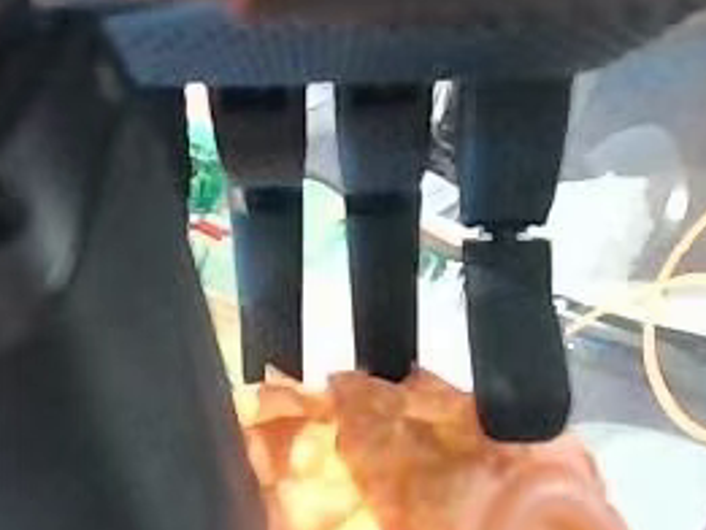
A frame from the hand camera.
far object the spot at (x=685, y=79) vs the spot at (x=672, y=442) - the spot at (x=685, y=79)
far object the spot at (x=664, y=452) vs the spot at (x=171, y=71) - the spot at (x=664, y=452)
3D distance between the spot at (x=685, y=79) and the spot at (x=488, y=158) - 0.225 m
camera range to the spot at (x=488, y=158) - 0.135 m
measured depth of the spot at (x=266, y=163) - 0.143 m
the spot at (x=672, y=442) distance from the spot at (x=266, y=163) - 0.170 m
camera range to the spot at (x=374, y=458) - 0.130 m
